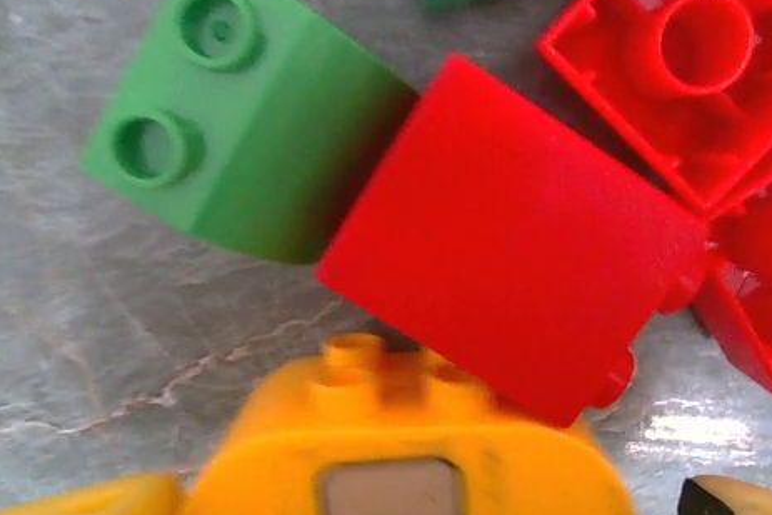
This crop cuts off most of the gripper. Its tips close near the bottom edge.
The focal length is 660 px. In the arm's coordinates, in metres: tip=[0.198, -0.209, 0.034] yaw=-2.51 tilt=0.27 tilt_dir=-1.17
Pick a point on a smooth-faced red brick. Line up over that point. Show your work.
Smooth-faced red brick: pixel (501, 260)
Where the gripper would land: (425, 512)
Offset right in the image: about 0.010 m
Offset up in the image: about 0.037 m
Image right, in the arm's axes = (cos(yaw), sin(yaw)) = (cos(-2.51), sin(-2.51)) = (-0.807, -0.590)
Image up, in the arm's axes = (-sin(yaw), cos(yaw)) = (0.590, -0.807)
Move = offset right * image right + offset up * image up = 0.010 * (-0.807, -0.590) + 0.037 * (0.590, -0.807) = (0.014, -0.036) m
New position = tip + move = (0.198, -0.209) + (0.014, -0.036) = (0.212, -0.245) m
Length of the move = sqrt(0.014^2 + (-0.036)^2) = 0.039 m
Lined up before moving (within 0.02 m)? 0.039 >= 0.02, so no
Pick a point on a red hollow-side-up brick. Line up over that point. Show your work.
Red hollow-side-up brick: pixel (726, 19)
Where the gripper would land: (425, 512)
Offset right in the image: about 0.040 m
Offset up in the image: about 0.067 m
Image right, in the arm's axes = (cos(yaw), sin(yaw)) = (cos(-2.51), sin(-2.51)) = (-0.807, -0.590)
Image up, in the arm's axes = (-sin(yaw), cos(yaw)) = (0.590, -0.807)
Move = offset right * image right + offset up * image up = 0.040 * (-0.807, -0.590) + 0.067 * (0.590, -0.807) = (0.007, -0.078) m
New position = tip + move = (0.198, -0.209) + (0.007, -0.078) = (0.205, -0.287) m
Length of the move = sqrt(0.007^2 + (-0.078)^2) = 0.078 m
Lined up before moving (within 0.02 m)? 0.078 >= 0.02, so no
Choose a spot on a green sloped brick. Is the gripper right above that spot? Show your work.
Green sloped brick: pixel (234, 125)
Where the gripper would land: (425, 512)
Offset right in the image: about -0.022 m
Offset up in the image: about 0.055 m
Image right, in the arm's axes = (cos(yaw), sin(yaw)) = (cos(-2.51), sin(-2.51)) = (-0.807, -0.590)
Image up, in the arm's axes = (-sin(yaw), cos(yaw)) = (0.590, -0.807)
Move = offset right * image right + offset up * image up = -0.022 * (-0.807, -0.590) + 0.055 * (0.590, -0.807) = (0.050, -0.031) m
New position = tip + move = (0.198, -0.209) + (0.050, -0.031) = (0.248, -0.240) m
Length of the move = sqrt(0.050^2 + (-0.031)^2) = 0.059 m
Lined up (within 0.02 m)? 0.059 >= 0.02, so no
